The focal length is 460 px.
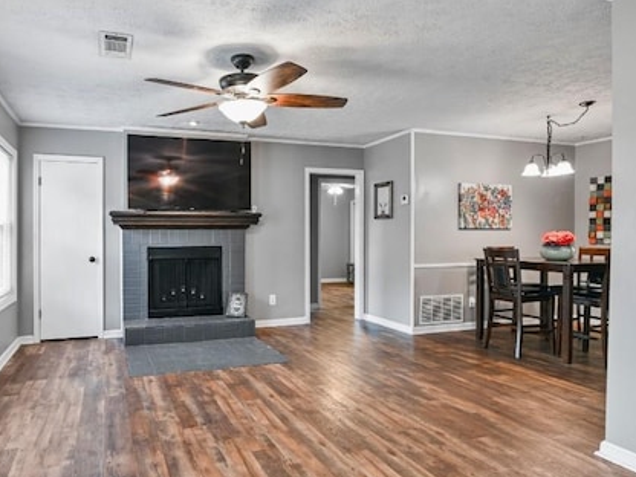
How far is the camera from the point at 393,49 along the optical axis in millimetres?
3304

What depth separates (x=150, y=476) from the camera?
84.9 inches

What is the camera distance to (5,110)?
4.05 meters

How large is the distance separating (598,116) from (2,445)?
6136 millimetres

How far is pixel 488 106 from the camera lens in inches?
190

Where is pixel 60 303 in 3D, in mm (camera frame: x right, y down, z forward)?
(-2937, 742, 4852)

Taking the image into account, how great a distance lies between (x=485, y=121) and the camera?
216 inches

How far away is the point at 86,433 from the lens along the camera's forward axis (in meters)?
2.59

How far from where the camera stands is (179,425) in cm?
277

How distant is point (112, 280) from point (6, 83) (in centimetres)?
241

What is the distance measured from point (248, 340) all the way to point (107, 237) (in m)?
2.03

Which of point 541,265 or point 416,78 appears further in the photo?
point 541,265

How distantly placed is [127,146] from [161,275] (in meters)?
1.57

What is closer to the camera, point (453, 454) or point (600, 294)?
point (453, 454)

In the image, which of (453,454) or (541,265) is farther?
(541,265)

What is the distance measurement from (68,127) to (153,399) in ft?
11.2

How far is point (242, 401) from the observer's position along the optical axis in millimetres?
3250

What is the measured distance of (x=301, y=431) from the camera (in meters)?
2.79

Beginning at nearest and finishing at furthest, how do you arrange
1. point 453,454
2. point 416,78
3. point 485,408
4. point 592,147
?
point 453,454 → point 485,408 → point 416,78 → point 592,147

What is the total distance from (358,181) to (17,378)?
4.90 meters

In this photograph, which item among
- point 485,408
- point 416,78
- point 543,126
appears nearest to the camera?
point 485,408

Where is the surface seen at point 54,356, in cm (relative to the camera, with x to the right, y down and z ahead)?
(-262, 118, 421)

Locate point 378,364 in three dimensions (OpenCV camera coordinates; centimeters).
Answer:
(54, 118, 437)
